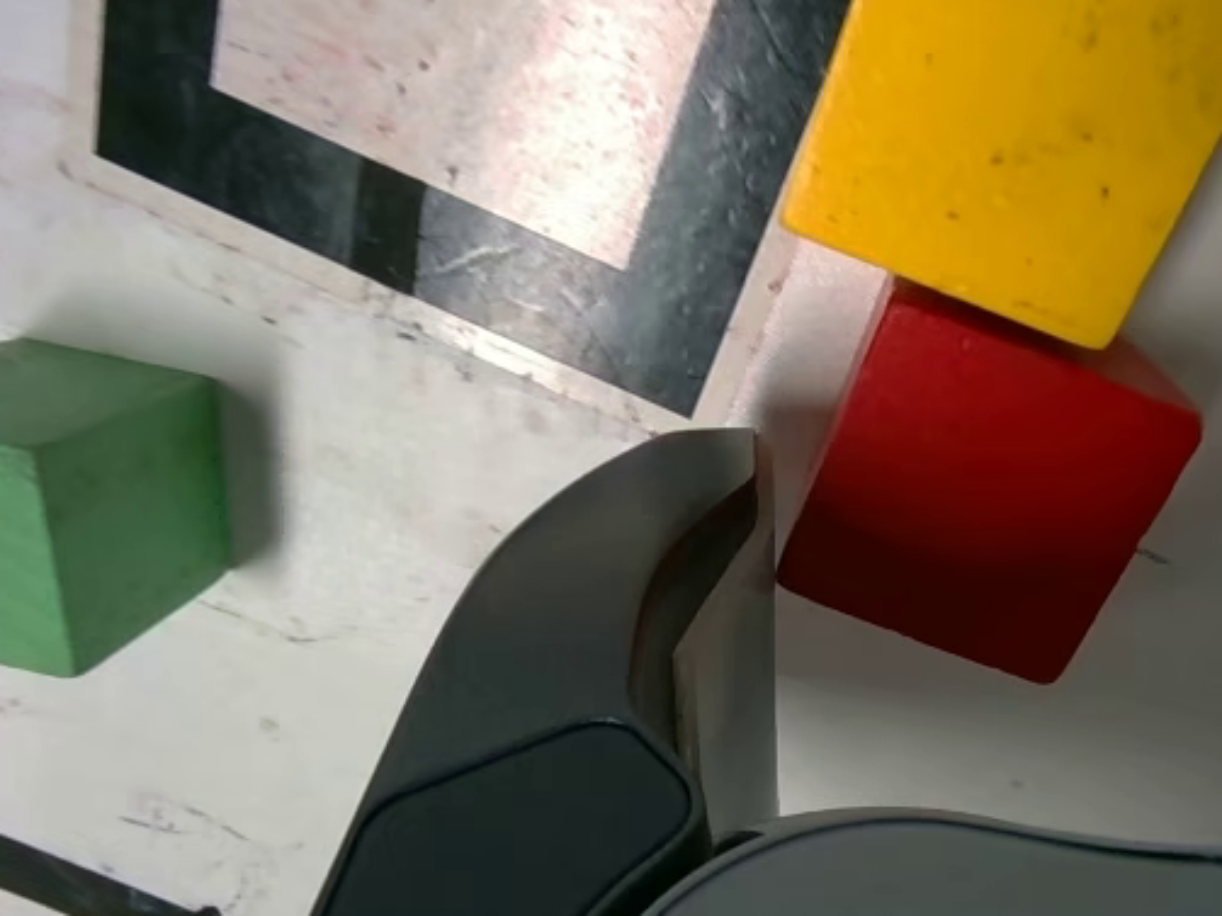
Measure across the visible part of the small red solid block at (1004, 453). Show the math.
True span ≈ 3.8 cm
Opposite edges: (921, 639), (1054, 344)
Apparent span = √((1054 − 921)² + (639 − 344)²) = 324 px
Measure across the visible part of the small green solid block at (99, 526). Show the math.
True span ≈ 5.6 cm
Opposite edges: (99, 353), (99, 664)
Apparent span = 664 − 353 = 311 px
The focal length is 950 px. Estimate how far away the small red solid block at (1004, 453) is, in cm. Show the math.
Distance = focal length × true span ÷ apparent span = 950 × 3.8 ÷ 324 = 11.1 cm
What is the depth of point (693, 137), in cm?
13.8
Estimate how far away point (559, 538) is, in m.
0.10
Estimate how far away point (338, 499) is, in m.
0.17
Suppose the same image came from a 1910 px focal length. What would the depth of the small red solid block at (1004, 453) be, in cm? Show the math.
Distance = focal length × true span ÷ apparent span = 1910 × 3.8 ÷ 324 = 22.4 cm
